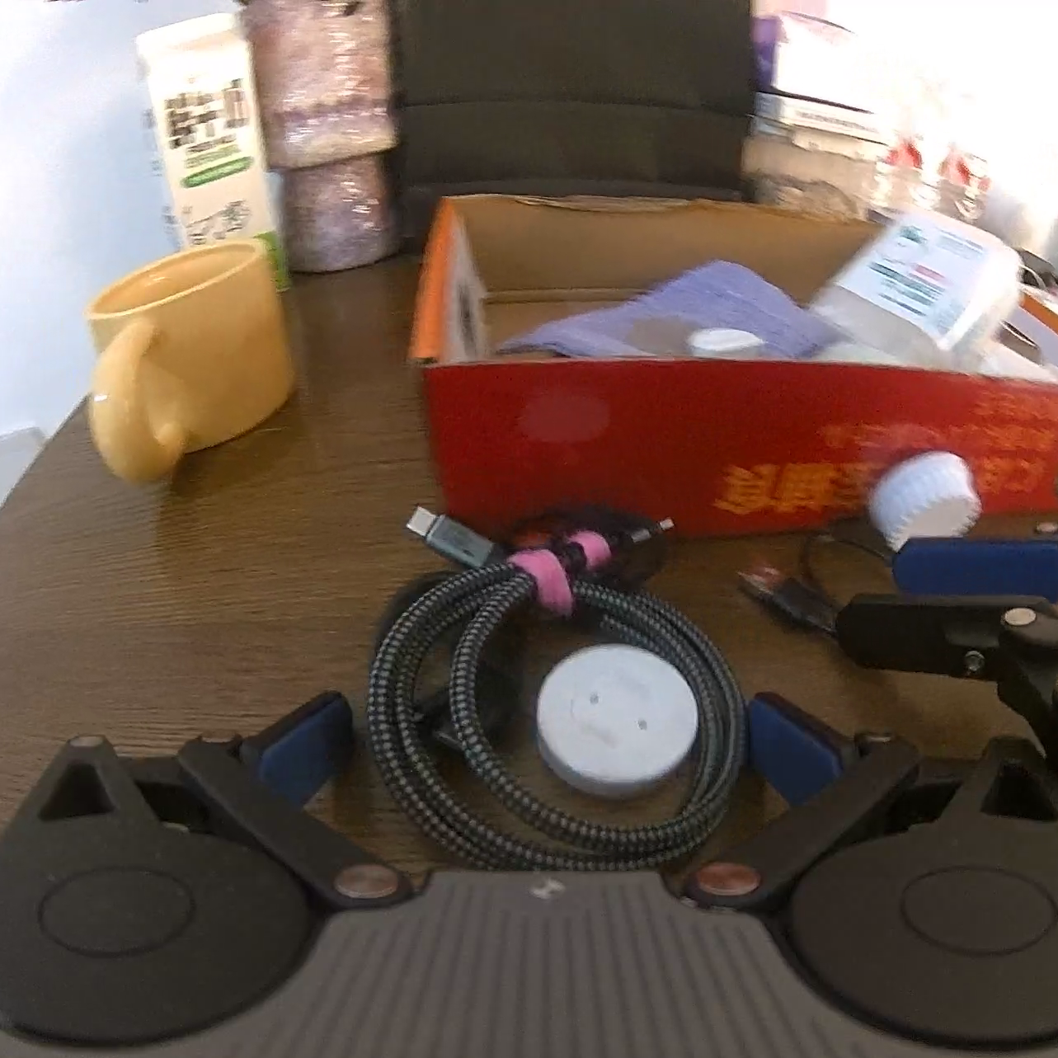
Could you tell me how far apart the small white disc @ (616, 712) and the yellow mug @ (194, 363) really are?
8.7 inches
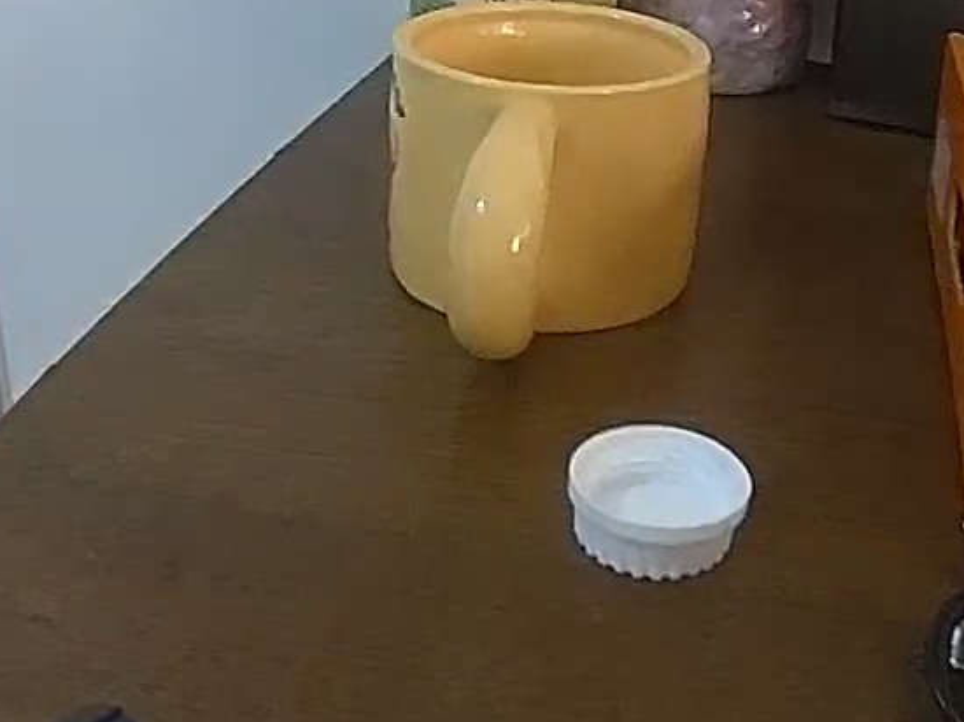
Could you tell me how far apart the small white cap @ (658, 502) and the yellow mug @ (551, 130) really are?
4.4 inches
